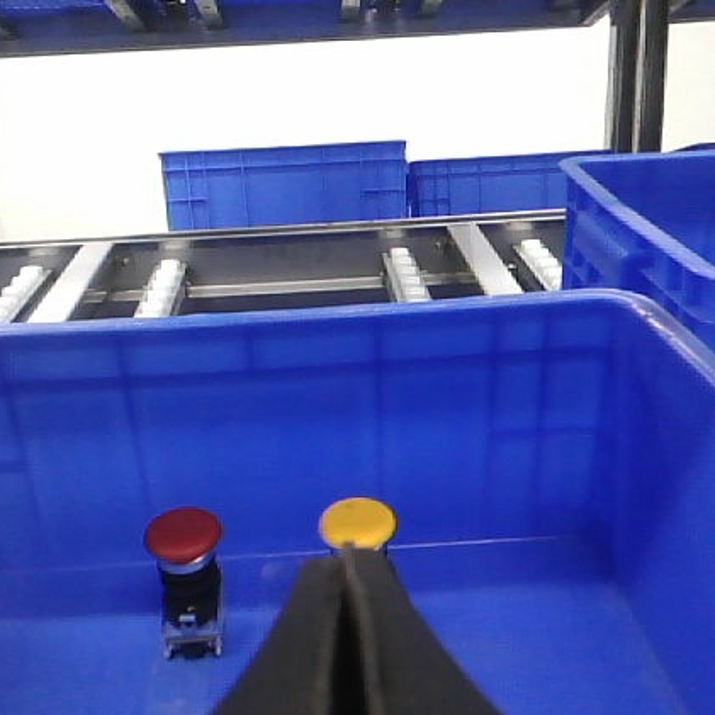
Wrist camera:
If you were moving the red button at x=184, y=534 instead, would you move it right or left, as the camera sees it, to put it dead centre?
right
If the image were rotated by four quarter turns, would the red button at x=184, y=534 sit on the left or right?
left
